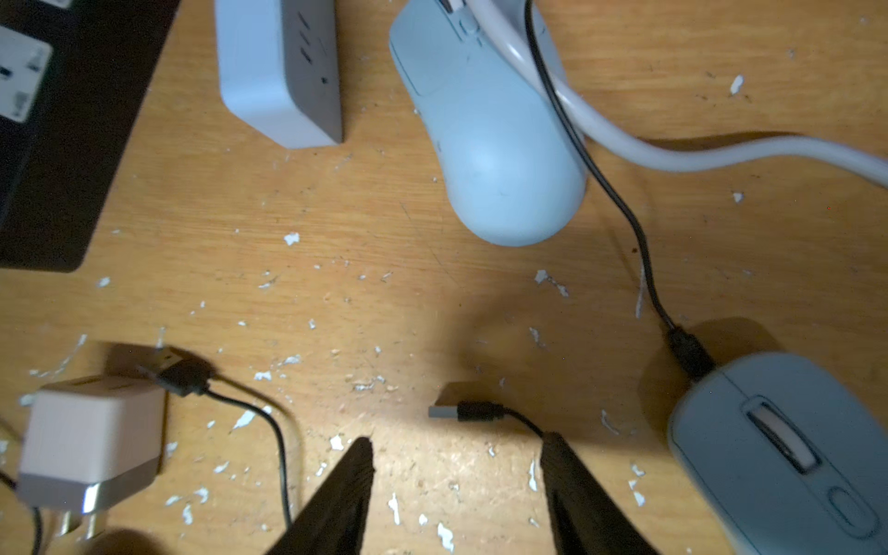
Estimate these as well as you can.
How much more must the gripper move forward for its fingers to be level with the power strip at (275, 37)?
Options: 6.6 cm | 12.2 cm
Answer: 6.6 cm
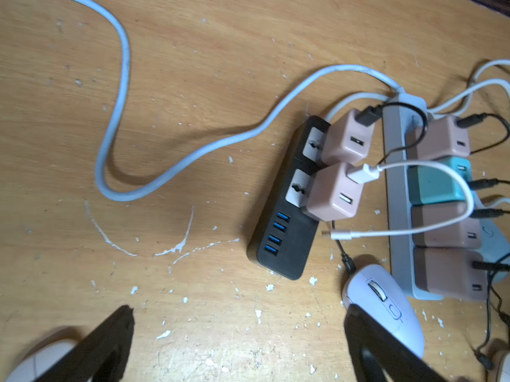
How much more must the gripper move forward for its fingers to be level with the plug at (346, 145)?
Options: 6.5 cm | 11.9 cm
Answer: 11.9 cm
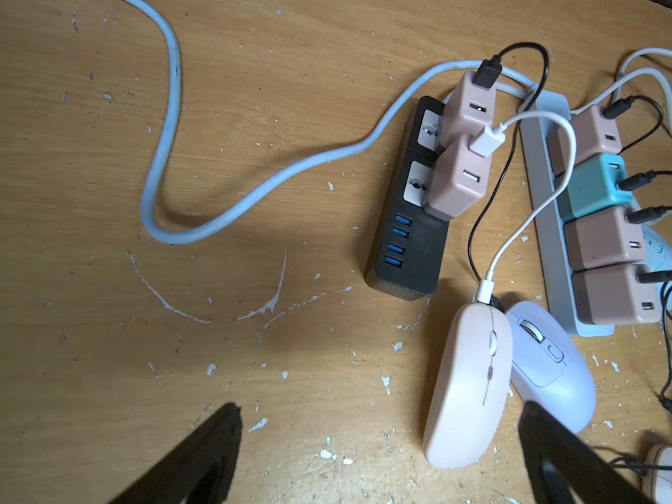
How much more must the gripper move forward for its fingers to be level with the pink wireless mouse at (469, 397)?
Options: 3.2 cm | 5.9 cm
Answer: 5.9 cm
